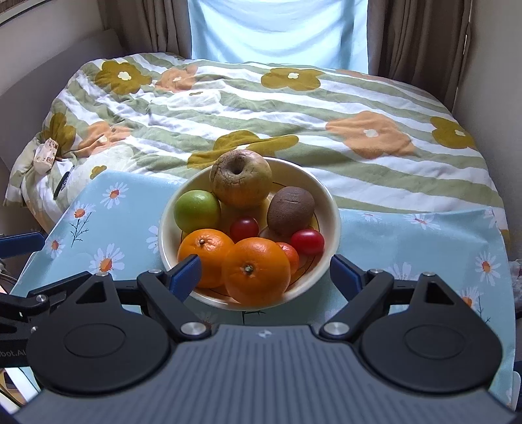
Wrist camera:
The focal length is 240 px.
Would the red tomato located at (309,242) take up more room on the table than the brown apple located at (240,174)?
No.

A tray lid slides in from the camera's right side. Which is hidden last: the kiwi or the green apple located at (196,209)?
The green apple.

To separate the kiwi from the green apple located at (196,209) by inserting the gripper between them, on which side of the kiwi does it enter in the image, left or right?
Left.

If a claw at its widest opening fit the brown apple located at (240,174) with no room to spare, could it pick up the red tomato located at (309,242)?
Yes.

